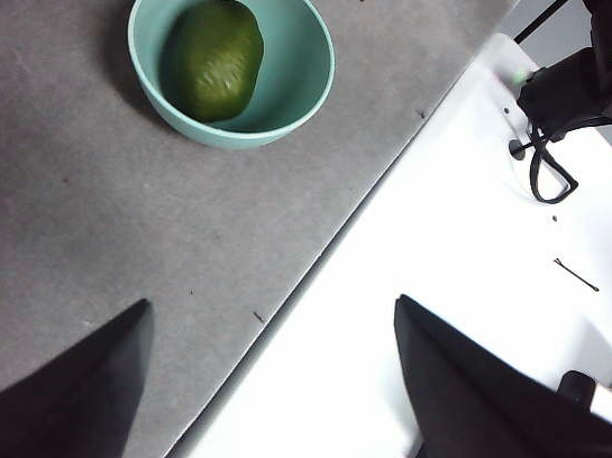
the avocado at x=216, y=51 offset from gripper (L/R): left: 4 centimetres
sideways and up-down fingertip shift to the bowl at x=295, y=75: right: 1 centimetre, then up: 2 centimetres
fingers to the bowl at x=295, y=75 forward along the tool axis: 24 centimetres
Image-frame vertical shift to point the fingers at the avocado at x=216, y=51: up
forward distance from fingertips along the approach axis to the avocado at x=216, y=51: 20 centimetres
